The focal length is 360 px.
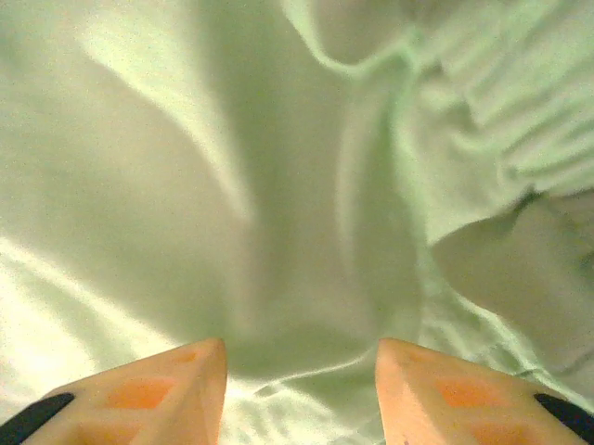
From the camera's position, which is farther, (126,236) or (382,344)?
(126,236)

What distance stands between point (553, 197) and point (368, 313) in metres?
0.06

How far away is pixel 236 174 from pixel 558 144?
0.08 meters

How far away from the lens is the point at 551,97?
0.253ft

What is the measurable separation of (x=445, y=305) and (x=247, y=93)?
8.1 cm

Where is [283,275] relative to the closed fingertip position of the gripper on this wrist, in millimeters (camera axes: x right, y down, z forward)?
(-6, -17, 22)

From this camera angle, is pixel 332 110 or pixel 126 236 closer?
pixel 332 110

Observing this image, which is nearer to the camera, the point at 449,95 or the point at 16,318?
the point at 449,95

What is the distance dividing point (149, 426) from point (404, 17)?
0.302 ft

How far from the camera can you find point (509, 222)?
9.0 centimetres

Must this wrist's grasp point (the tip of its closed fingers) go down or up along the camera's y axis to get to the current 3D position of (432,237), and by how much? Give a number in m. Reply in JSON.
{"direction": "up", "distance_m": 0.030}

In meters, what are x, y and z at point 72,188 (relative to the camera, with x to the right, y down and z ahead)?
(-0.080, -0.011, 0.126)

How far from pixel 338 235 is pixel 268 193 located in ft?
0.08

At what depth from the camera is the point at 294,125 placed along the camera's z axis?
0.313 feet

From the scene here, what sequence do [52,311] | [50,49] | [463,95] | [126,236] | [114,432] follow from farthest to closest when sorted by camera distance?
[52,311] → [126,236] → [50,49] → [463,95] → [114,432]

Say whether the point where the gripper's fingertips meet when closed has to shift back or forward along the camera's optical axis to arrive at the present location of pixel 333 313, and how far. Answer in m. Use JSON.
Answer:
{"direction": "forward", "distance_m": 0.022}

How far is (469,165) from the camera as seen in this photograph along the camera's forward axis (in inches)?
3.42

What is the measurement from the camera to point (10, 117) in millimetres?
121

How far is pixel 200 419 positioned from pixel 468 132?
0.281 feet

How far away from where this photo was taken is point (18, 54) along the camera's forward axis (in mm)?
111

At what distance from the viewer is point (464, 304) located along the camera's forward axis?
102 mm

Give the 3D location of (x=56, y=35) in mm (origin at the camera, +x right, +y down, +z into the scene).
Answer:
(-71, -53, 104)

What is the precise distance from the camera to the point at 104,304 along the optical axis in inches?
5.77

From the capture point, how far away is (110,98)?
0.353 ft

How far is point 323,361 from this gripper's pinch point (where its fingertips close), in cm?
3.5

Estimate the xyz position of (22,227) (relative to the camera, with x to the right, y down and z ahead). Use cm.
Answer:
(-11.0, 0.3, 14.2)

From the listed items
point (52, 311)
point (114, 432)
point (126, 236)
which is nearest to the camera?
point (114, 432)
